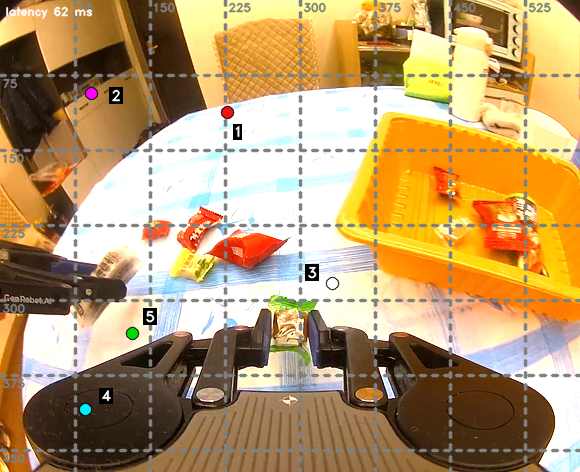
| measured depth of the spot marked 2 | 158.8 centimetres |
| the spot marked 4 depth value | 4.1 centimetres |
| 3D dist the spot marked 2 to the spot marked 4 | 268.2 centimetres |
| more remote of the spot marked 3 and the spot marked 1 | The spot marked 1 |
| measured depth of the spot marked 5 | 21.6 centimetres |
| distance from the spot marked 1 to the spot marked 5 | 50.1 centimetres |
